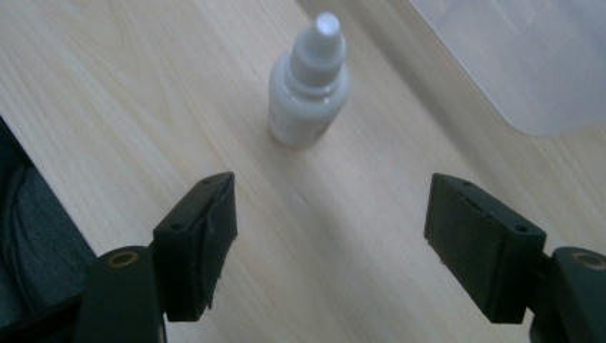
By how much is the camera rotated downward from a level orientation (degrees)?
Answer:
78
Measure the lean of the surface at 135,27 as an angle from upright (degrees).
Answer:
90
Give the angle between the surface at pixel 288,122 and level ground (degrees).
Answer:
85
